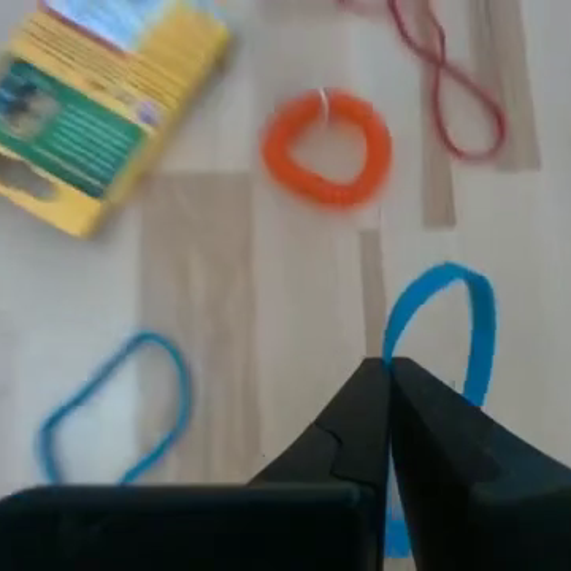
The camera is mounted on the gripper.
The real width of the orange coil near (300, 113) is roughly 5.5 centimetres.
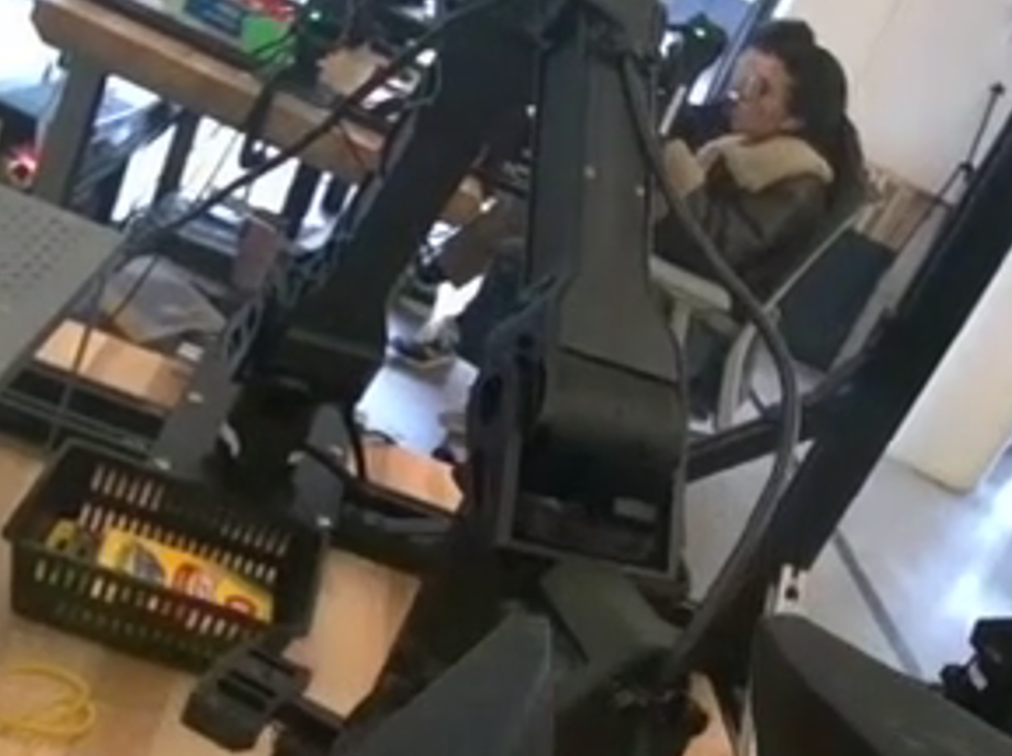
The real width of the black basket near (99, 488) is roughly 15.8 centimetres.
